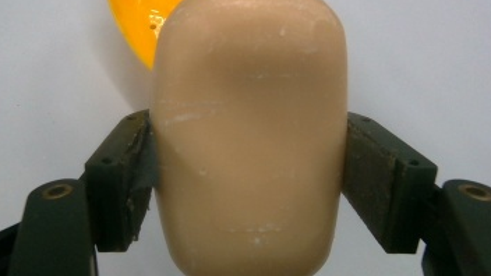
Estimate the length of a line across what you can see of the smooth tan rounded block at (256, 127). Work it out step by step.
Real span: about 5.3 cm
Edge pixels: (154, 127), (345, 127)
Span in pixels = 345 - 154 = 191 px
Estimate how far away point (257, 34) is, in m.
0.072
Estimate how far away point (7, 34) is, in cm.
21.2
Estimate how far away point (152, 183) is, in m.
0.081
